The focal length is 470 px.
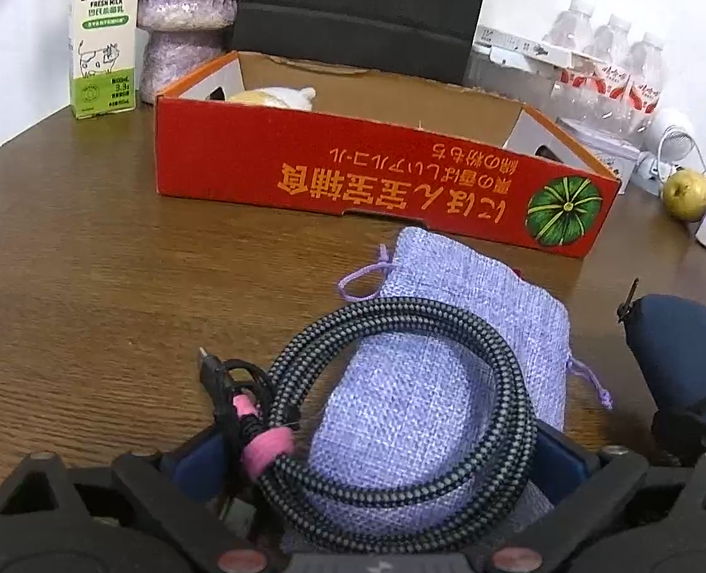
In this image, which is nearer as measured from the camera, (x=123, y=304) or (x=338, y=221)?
(x=123, y=304)

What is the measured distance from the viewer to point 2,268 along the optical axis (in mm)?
219

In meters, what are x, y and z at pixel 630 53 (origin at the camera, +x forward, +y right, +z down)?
(0.525, 0.387, -0.340)

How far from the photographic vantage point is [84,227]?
0.264m

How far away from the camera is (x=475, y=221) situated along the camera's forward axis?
319mm

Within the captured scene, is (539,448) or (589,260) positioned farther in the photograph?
(589,260)

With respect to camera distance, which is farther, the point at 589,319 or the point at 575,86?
the point at 575,86

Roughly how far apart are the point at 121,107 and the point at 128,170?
0.186 metres

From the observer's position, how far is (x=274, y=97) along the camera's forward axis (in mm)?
322

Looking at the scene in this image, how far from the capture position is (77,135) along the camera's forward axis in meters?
0.394

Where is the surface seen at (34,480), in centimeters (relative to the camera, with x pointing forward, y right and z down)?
(7.4, -6.6, 3.8)

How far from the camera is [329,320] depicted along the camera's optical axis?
0.159 meters

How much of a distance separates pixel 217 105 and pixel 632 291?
12.61 inches

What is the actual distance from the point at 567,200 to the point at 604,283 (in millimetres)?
69

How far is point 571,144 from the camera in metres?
0.375

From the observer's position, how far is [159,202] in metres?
0.302

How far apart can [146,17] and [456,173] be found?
1.267ft

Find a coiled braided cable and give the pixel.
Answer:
(402, 430)

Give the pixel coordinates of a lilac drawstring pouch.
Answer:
(446,292)
